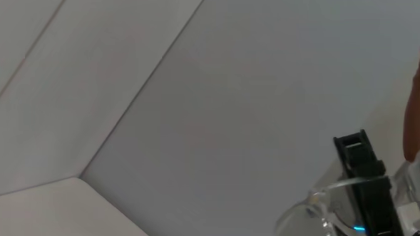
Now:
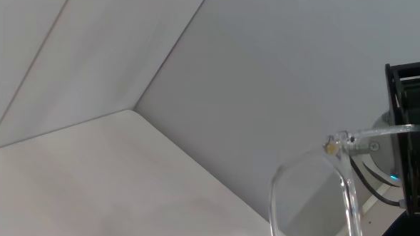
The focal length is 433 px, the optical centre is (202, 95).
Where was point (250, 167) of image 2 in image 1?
[197, 233]
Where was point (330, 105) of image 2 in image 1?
[270, 170]
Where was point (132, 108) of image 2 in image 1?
[79, 176]
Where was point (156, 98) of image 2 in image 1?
[104, 166]
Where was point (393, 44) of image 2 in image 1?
[323, 113]
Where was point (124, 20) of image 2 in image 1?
[75, 86]
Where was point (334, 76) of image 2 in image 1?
[272, 142]
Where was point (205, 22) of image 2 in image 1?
[153, 92]
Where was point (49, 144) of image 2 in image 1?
out of view
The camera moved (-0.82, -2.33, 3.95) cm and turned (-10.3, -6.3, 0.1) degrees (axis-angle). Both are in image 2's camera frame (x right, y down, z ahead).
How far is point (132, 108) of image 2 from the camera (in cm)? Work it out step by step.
Match in image 1: (79, 176)
Lens distortion: small
Without the rotation = (79, 176) rotated by (10.3, 6.3, -0.1) degrees = (131, 96)
Parallax in y = 96 - 108 = -12 px
Pixels from centre = 96 - 95 = 1 px
Depth = (focal length * move down - pixels from centre * move ahead) / parallax = (433 * (-2.33) - 1 * 3.95) / (-12) = (-1008.89 - 3.95) / (-12) = -1012.84 / (-12) = 84.4 cm
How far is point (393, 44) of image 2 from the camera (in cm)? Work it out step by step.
Match in image 1: (323, 113)
Lens distortion: small
Without the rotation = (323, 113) rotated by (10.3, 6.3, -0.1) degrees = (378, 34)
Parallax in x = 378 - 393 = -15 px
Pixels from centre = 378 - 202 = 176 px
Depth = (focal length * move right - pixels from centre * move ahead) / parallax = (433 * (-0.82) - 176 * 3.95) / (-15) = (-355.06 - 695.2) / (-15) = -1050.26 / (-15) = 70.0 cm
